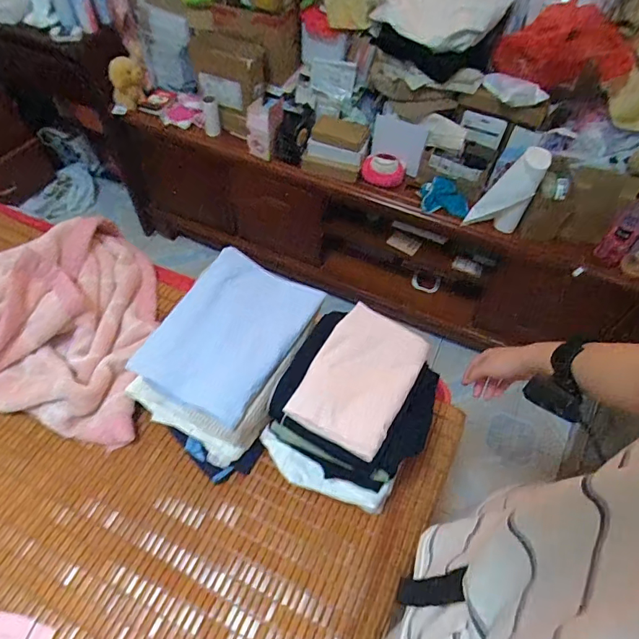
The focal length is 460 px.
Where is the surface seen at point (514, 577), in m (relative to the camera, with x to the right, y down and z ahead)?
(0.149, 0.197, 0.349)

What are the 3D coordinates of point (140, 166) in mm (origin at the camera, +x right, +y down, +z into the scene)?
(-644, -552, 1648)

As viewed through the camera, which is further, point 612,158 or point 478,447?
point 478,447

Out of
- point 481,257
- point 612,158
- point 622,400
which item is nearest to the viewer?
point 622,400

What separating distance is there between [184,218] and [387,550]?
144.2 centimetres

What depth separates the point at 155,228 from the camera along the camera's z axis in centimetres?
193.3

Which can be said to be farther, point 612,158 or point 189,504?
point 612,158

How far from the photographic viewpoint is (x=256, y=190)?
4.835ft

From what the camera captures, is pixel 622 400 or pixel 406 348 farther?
pixel 406 348

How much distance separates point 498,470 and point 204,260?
52.50 inches

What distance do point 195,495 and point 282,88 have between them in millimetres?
1108

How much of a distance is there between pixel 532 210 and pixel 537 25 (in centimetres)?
39.9

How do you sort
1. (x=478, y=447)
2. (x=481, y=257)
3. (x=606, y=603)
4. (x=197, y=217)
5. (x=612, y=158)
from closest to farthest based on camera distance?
(x=606, y=603), (x=612, y=158), (x=481, y=257), (x=478, y=447), (x=197, y=217)

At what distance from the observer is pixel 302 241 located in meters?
1.630

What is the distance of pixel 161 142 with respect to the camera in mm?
1496

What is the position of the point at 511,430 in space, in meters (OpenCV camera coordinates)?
(0.612, 0.355, 1.460)

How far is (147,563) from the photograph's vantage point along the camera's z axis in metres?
0.781

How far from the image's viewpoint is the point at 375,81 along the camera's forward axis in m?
1.209

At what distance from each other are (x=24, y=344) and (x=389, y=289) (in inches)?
45.75

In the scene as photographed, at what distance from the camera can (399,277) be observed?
63.99 inches

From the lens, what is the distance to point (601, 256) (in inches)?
42.95

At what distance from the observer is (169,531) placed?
0.815 metres

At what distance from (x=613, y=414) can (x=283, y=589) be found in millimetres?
584
